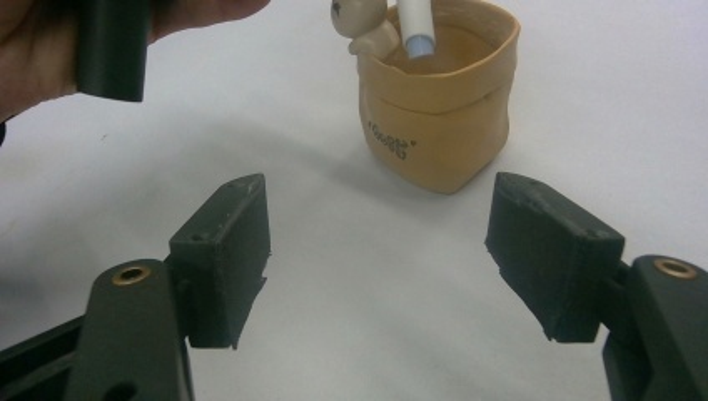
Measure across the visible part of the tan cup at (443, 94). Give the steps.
Real size ≈ 7.0 cm
Edges: (361, 85), (506, 102)
Size in the image = √((506 − 361)² + (102 − 85)²) = 146 px
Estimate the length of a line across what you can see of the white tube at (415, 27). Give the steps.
Real size ≈ 1.2 cm
Edges: (402, 29), (433, 25)
Size in the image = √((433 − 402)² + (29 − 25)²) = 31 px
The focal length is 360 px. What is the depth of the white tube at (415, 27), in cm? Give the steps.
Depth = focal length × real size ÷ size in the image = 360 × 1.2 ÷ 31 = 13.9 cm
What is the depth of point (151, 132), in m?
0.31
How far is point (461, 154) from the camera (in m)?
0.18
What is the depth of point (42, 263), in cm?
23.7
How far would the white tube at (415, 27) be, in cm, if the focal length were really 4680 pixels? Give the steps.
Depth = focal length × real size ÷ size in the image = 4680 × 1.2 ÷ 31 = 181.2 cm
